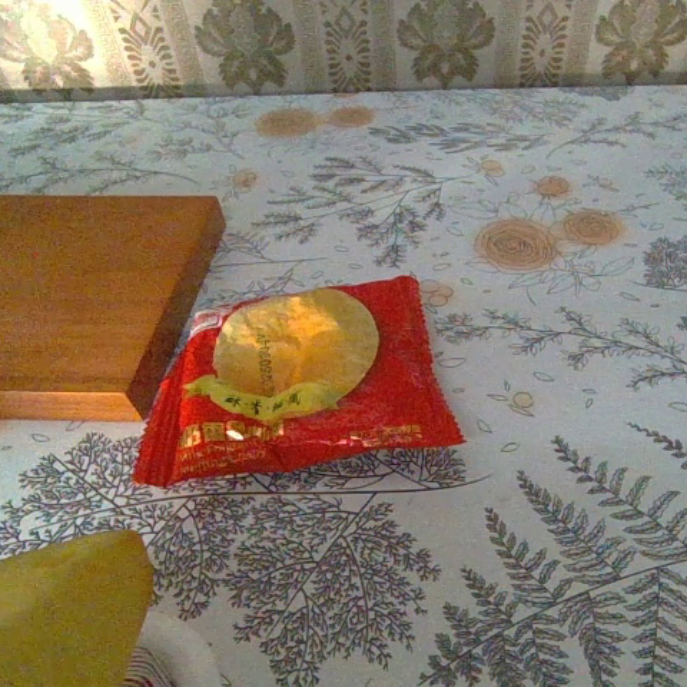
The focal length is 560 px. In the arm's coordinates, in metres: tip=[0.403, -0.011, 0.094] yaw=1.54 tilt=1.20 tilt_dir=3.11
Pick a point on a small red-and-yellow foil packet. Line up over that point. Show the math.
Small red-and-yellow foil packet: pixel (295, 381)
Where the gripper would land: (429, 675)
Gap right in the image ≈ -0.044 m
Gap up in the image ≈ 0.085 m
Image right, in the arm's axes = (cos(yaw), sin(yaw)) = (cos(1.54), sin(1.54)) = (0.031, 1.000)
Image up, in the arm's axes = (-sin(yaw), cos(yaw)) = (-1.000, 0.031)
Move = gap right × image right + gap up × image up = -0.044 × (0.031, 1.000) + 0.085 × (-1.000, 0.031) = (-0.086, -0.041) m
New position = tip + move = (0.403, -0.011) + (-0.086, -0.041) = (0.317, -0.052) m
Length of the move = √((-0.086)² + (-0.041)²) = 0.095 m
Lined up already (within 0.02 m)? 0.095 ≥ 0.02, so no
